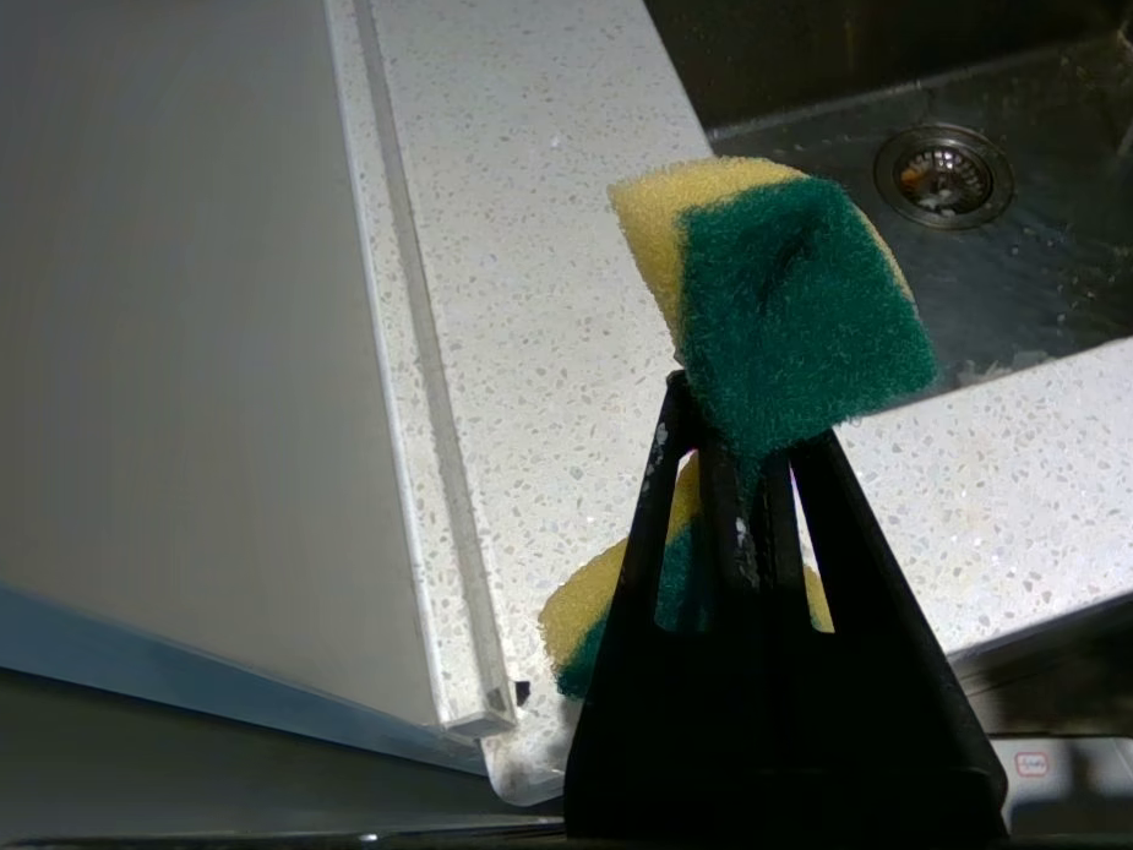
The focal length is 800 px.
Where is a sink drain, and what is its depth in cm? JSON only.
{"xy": [940, 172], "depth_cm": 69.8}
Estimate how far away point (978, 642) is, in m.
0.289
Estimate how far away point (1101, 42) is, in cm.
74.8
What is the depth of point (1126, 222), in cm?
67.1
